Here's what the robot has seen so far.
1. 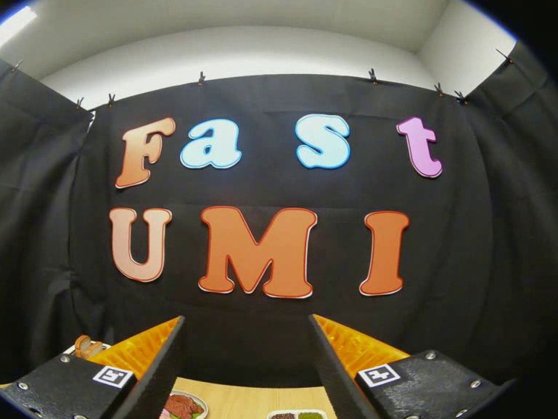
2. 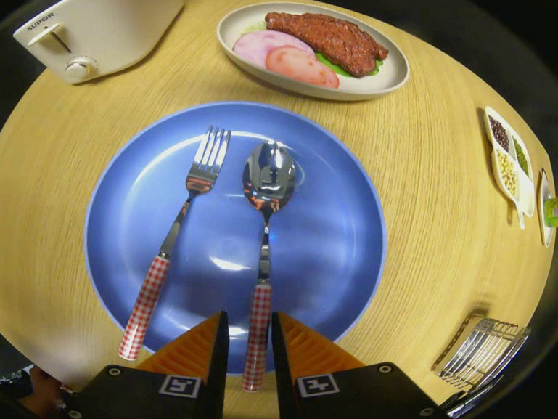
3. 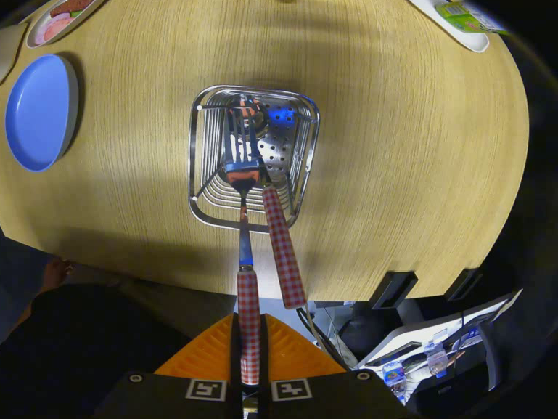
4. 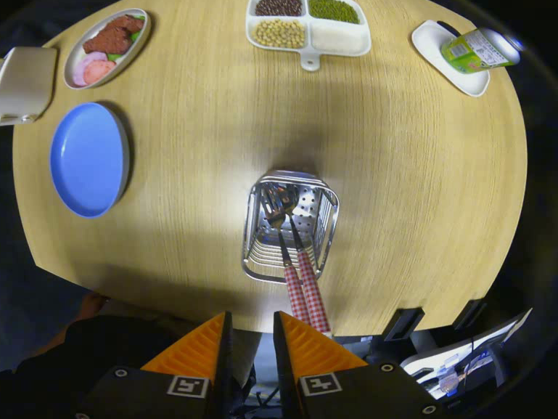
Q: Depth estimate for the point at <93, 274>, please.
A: 381 mm
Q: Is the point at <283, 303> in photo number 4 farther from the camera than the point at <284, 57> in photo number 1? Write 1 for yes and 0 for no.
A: 0
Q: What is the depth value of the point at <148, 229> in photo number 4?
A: 328 mm
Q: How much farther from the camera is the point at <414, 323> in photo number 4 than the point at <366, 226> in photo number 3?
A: 42 mm
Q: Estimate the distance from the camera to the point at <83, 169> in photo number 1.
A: 794 mm
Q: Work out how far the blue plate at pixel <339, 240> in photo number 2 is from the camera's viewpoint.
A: 170 mm
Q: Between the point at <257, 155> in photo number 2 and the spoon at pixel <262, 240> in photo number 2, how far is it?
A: 69 mm
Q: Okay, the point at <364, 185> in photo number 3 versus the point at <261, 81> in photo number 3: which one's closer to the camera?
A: the point at <261, 81> in photo number 3
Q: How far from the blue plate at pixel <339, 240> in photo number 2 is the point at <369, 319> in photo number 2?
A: 92 mm
